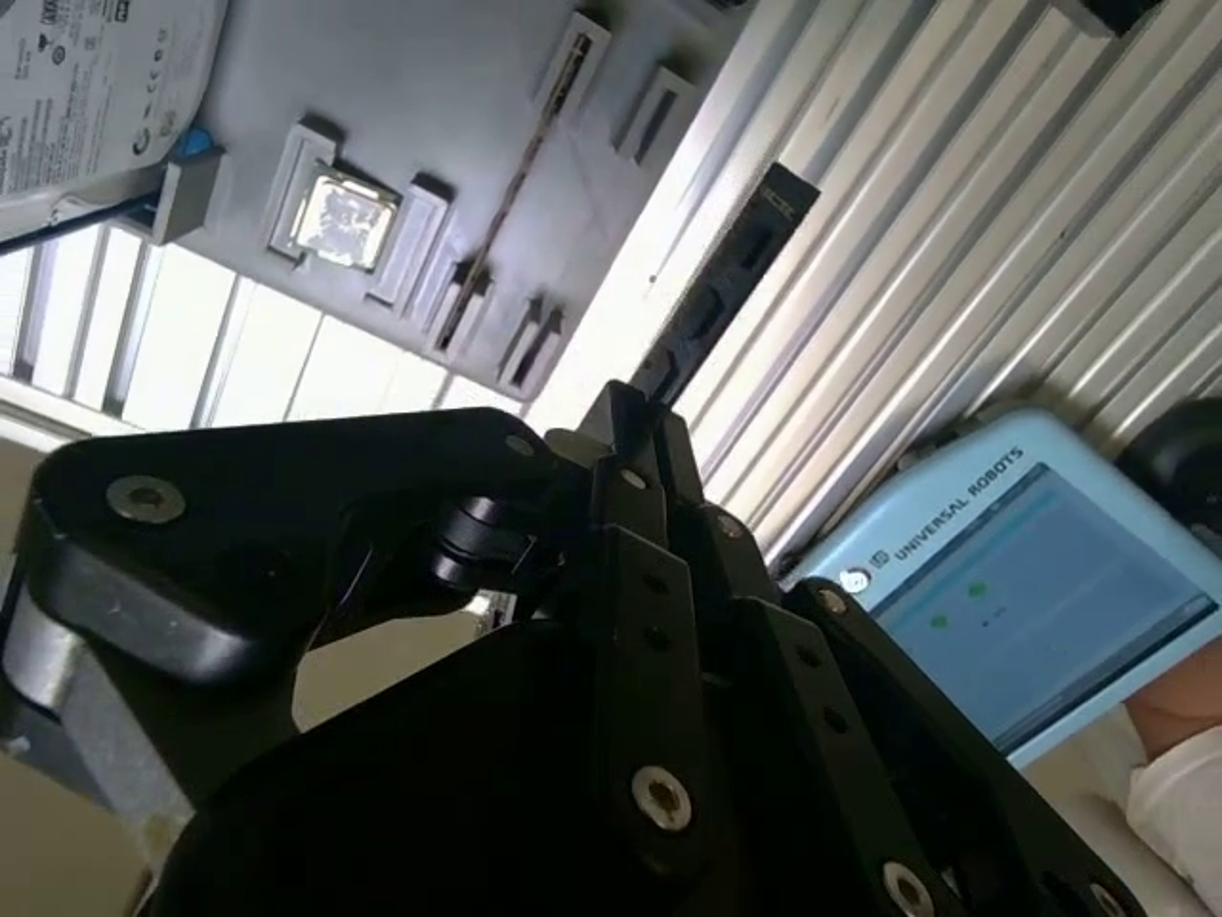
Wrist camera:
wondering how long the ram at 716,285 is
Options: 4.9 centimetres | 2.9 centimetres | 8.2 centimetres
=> 4.9 centimetres
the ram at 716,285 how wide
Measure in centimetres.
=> 1.0 centimetres
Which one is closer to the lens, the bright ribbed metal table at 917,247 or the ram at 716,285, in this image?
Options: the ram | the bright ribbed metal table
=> the ram
